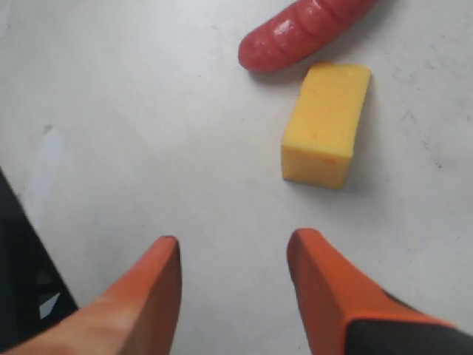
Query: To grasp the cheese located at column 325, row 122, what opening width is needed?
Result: It measures about 3.2 cm.
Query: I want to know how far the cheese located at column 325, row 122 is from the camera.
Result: About 17.4 cm.
